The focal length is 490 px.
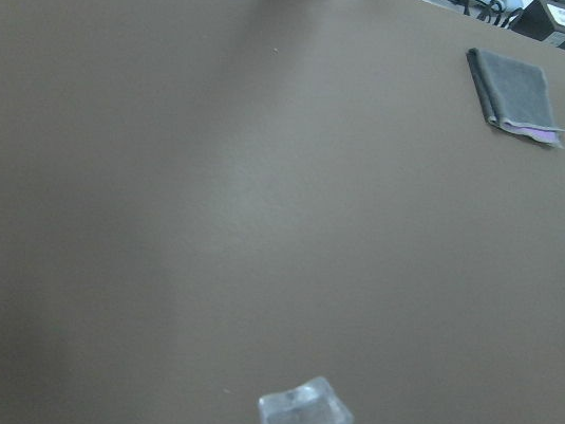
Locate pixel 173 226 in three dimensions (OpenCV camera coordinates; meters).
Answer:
(-0.078, 0.011, 0.352)

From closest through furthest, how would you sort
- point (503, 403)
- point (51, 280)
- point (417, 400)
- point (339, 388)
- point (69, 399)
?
point (69, 399), point (51, 280), point (339, 388), point (417, 400), point (503, 403)

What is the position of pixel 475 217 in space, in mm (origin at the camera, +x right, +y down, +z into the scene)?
(197, 5, 502)

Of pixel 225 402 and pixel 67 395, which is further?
pixel 225 402

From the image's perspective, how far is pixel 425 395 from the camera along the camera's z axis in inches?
14.98

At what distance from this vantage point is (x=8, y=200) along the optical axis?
31.0 centimetres

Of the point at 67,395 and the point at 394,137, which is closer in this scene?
the point at 67,395

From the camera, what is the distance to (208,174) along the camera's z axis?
384 millimetres

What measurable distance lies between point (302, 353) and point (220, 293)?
0.241 ft

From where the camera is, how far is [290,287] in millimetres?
372

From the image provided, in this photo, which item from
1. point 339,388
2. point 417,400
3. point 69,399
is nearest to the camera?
point 69,399

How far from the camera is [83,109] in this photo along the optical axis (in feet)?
1.19

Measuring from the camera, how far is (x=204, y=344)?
1.062 feet

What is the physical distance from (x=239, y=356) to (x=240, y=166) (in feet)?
0.50

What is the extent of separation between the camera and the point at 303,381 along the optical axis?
1.122 feet

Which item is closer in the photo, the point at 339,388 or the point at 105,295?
the point at 105,295

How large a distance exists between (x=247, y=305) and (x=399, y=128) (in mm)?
267

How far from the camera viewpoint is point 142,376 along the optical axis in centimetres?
29.8

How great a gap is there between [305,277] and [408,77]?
0.973ft

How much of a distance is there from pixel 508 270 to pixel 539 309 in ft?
0.15

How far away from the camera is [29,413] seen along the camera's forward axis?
0.26 m

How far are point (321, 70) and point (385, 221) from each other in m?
0.17

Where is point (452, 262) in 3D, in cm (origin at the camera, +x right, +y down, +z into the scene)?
(15.8, 4.7, 45.8)
